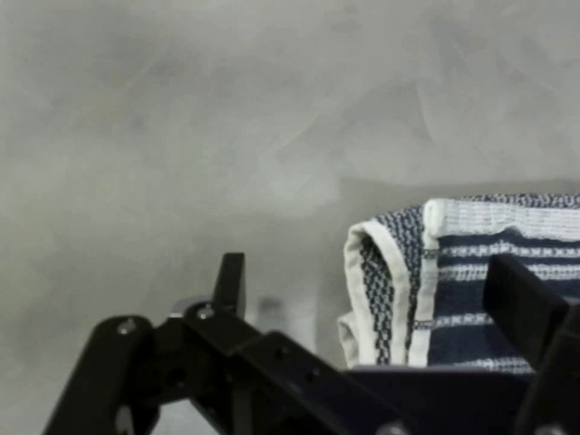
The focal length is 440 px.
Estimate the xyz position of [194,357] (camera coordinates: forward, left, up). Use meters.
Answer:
(0.113, 0.024, -0.036)

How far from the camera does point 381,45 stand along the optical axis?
21.4cm

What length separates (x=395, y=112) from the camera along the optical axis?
0.697ft

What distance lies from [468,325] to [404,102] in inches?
4.20

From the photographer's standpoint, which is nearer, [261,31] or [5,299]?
[5,299]

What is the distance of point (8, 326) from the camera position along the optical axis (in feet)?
0.516

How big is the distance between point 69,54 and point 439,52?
0.556ft

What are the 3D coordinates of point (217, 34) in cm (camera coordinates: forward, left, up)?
(19.0, 3.1, 7.8)

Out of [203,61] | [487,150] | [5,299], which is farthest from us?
[487,150]

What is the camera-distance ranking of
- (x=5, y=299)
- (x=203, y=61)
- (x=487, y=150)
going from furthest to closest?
1. (x=487, y=150)
2. (x=203, y=61)
3. (x=5, y=299)

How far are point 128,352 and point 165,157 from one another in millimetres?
98

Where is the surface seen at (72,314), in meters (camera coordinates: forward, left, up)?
(0.164, 0.081, -0.036)

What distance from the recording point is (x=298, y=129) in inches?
7.75

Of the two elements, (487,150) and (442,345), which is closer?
(442,345)

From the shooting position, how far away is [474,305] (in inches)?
6.92

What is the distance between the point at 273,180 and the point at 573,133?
17.3cm

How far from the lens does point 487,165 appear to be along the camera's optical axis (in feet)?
0.742

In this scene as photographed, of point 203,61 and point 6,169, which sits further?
point 203,61

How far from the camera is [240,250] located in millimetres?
184

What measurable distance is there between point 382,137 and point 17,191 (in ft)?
0.505

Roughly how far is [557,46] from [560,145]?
0.182ft

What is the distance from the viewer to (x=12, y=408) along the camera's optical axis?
155 mm

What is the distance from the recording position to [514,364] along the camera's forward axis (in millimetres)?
177
